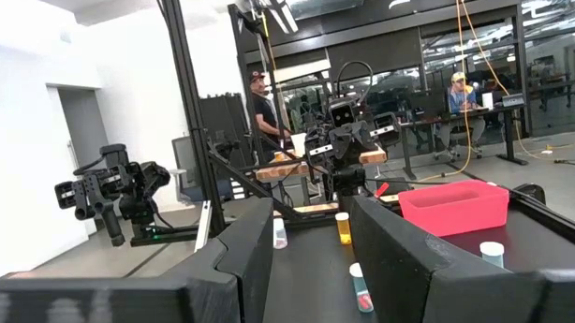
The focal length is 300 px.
the point at (43, 228) depth (from camera):
3.2 m
estimated depth of the point at (320, 37):
4.1 m
the point at (493, 105) camera range:
3.5 m
camera depth of the point at (407, 93):
4.0 m
sensor-to-point at (137, 90) distance:
3.9 m
lens-to-point at (68, 22) distance:
3.8 m
